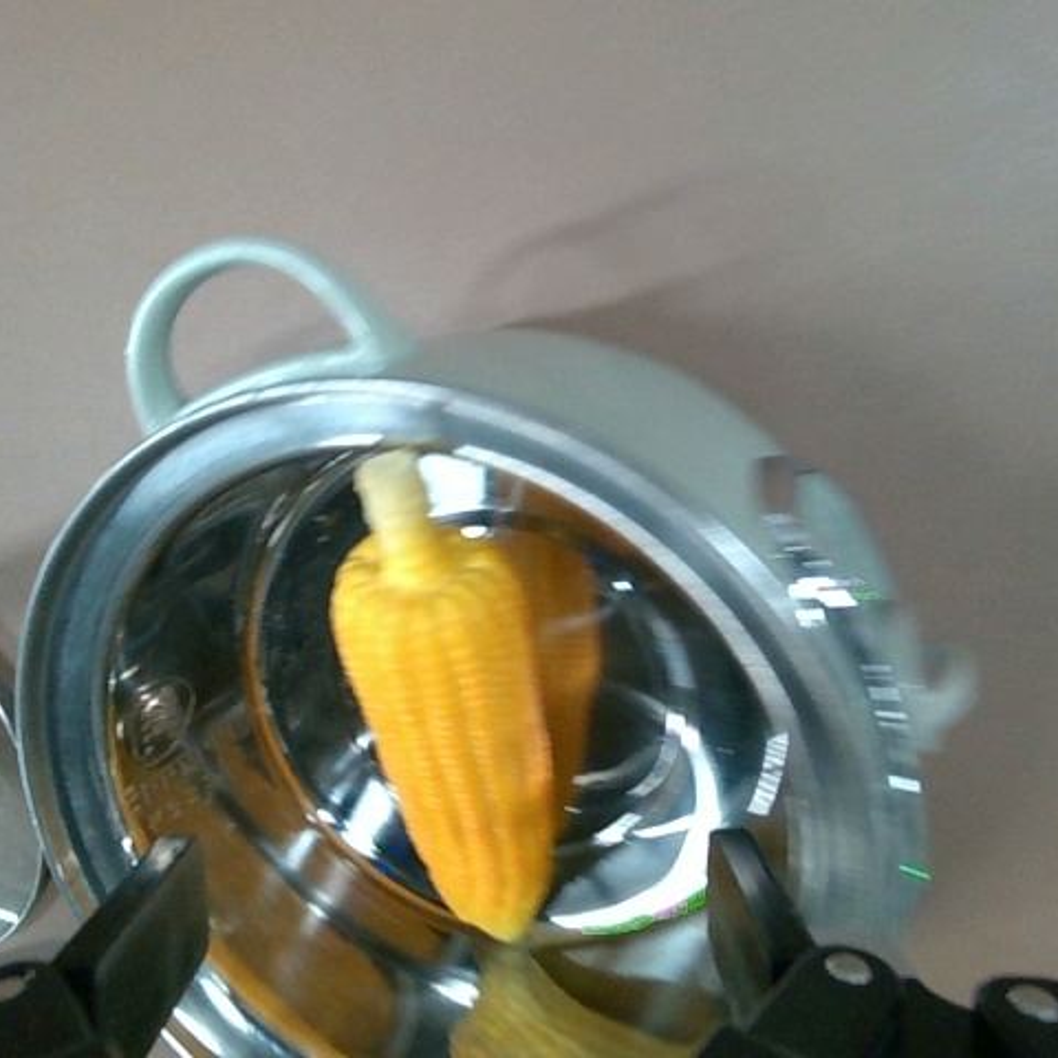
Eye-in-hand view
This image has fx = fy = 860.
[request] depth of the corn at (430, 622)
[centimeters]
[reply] 22.2 centimeters
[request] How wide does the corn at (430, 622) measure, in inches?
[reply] 2.0 inches
